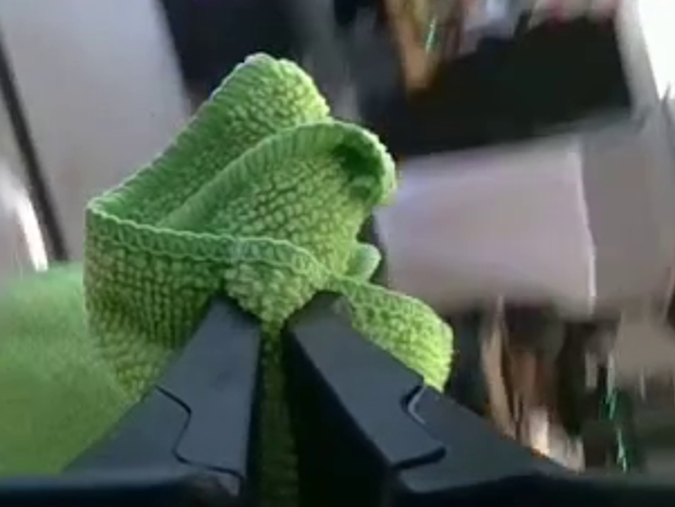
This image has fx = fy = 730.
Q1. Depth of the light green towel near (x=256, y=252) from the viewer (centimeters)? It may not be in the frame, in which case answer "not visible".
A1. 10.3 cm.

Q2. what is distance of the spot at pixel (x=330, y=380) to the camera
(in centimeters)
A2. 8.1 cm.

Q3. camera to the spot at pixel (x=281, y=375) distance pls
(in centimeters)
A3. 9.8 cm.

